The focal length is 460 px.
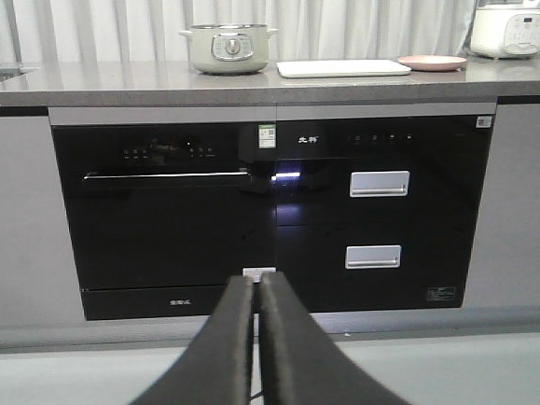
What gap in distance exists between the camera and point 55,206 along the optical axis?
126.1 centimetres

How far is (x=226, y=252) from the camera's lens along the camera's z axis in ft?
4.48

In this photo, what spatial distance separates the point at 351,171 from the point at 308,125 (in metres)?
0.18

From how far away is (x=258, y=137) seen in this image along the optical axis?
4.051ft

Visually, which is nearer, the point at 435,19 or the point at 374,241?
the point at 374,241

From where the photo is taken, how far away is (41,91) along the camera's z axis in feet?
3.75

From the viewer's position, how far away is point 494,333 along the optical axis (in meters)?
1.60

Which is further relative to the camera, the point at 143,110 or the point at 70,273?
the point at 70,273

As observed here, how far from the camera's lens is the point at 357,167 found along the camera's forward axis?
128.6 cm

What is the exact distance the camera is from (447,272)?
1457 mm

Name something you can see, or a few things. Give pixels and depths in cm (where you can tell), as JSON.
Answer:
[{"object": "round pink plate", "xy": [431, 62]}, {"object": "pale green pot", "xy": [228, 48], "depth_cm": 130.0}, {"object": "cream tray", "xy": [344, 67], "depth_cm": 145.3}]

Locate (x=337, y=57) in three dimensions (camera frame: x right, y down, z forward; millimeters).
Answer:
(257, -556, 1767)

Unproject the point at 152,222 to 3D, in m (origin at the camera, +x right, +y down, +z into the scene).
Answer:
(-0.334, 0.057, 1.303)

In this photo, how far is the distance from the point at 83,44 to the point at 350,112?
3.621 feet

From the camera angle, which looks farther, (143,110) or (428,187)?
(428,187)

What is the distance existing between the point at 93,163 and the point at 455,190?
1.01 m

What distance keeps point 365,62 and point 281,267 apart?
75.0cm

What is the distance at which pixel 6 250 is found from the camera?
4.275ft
